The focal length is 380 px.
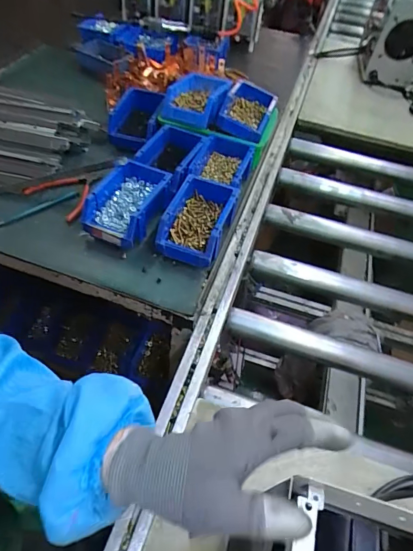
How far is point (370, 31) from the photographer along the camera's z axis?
49.56 inches

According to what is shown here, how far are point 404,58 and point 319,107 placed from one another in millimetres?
321

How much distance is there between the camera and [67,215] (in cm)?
70.5

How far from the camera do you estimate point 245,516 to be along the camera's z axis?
0.229 metres

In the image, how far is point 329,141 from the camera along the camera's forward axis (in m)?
1.080

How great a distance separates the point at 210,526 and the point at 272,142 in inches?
35.75

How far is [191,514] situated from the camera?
23.7 cm

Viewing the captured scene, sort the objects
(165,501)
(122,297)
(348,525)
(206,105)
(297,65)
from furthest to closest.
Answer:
1. (297,65)
2. (206,105)
3. (122,297)
4. (348,525)
5. (165,501)

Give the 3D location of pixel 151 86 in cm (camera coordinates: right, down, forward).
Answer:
(-14.7, -50.4, 100.9)

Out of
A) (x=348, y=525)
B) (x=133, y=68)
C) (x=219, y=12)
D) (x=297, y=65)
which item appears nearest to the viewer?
(x=348, y=525)

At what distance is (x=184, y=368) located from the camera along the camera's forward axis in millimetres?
566

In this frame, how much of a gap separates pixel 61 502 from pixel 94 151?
794 mm

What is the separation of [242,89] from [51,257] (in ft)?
1.830

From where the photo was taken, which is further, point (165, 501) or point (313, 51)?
point (313, 51)

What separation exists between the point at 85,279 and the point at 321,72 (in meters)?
1.096

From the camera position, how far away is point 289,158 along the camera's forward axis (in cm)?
103.6

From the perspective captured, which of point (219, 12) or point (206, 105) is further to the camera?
point (219, 12)

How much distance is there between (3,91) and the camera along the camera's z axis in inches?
32.26

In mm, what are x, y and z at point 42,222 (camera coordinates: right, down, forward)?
(-307, -99, 704)

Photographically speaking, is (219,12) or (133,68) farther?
(219,12)

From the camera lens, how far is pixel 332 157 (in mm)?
1025

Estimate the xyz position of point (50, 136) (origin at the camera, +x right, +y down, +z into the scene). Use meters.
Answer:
(-0.337, -0.299, 0.815)

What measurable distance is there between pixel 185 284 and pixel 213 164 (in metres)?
0.306
